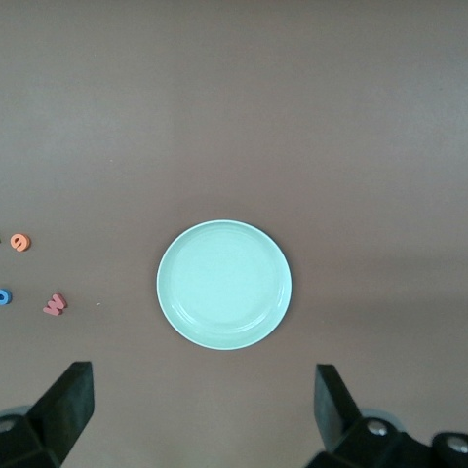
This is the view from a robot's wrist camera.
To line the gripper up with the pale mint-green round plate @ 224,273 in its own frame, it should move 0.3 centimetres to the right and 4.5 centimetres down.
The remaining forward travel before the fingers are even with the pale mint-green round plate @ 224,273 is 40.5 centimetres.
